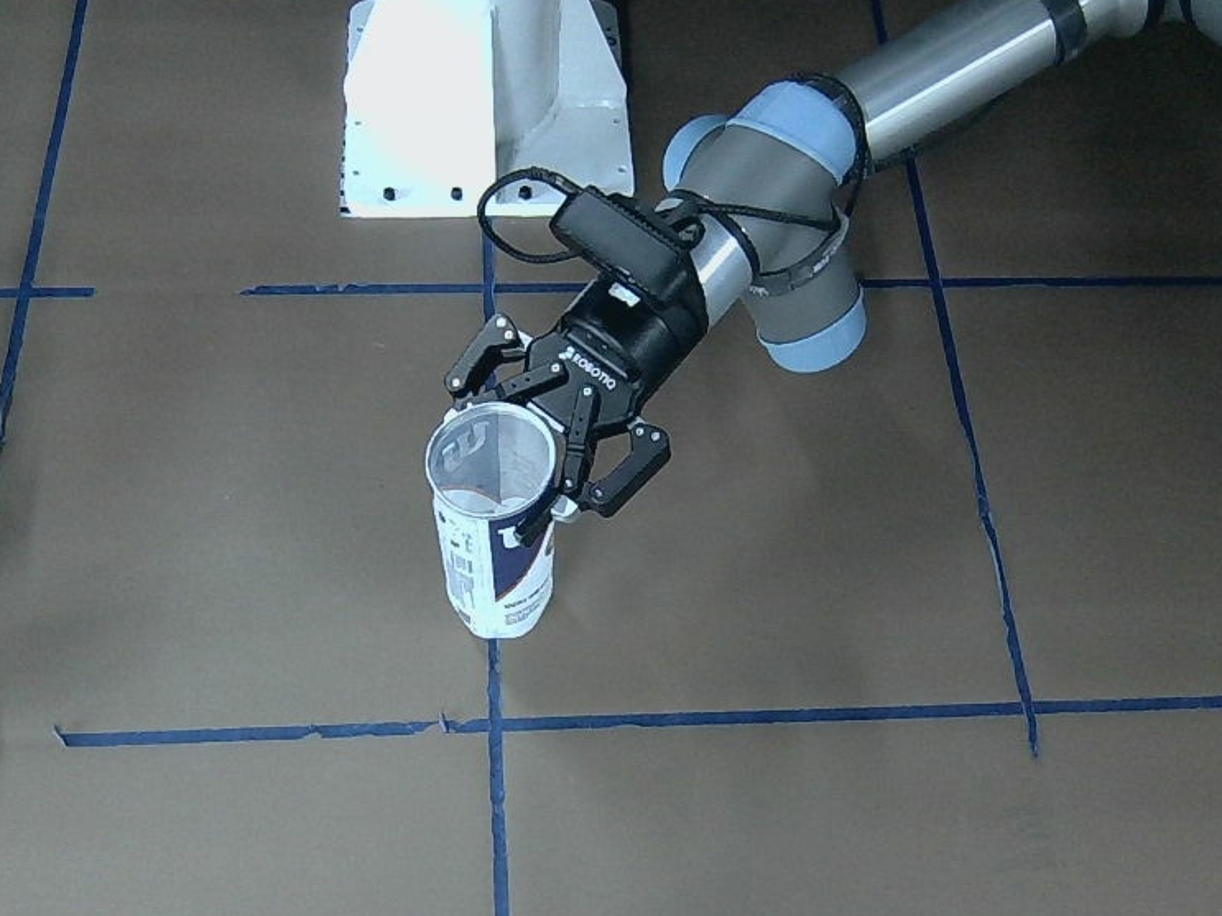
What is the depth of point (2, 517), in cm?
88.5
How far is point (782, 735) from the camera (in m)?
0.843
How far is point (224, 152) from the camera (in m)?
1.050
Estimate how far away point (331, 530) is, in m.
0.891
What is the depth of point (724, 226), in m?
0.677
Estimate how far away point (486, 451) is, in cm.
72.4
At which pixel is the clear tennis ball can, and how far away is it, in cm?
(490, 462), 73.8 cm
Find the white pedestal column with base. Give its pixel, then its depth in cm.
(451, 94), 100.4 cm
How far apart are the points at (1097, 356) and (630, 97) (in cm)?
48.9
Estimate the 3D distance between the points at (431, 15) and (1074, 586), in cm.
69.8
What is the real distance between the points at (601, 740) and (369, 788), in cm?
17.0
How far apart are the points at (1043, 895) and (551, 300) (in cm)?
61.7
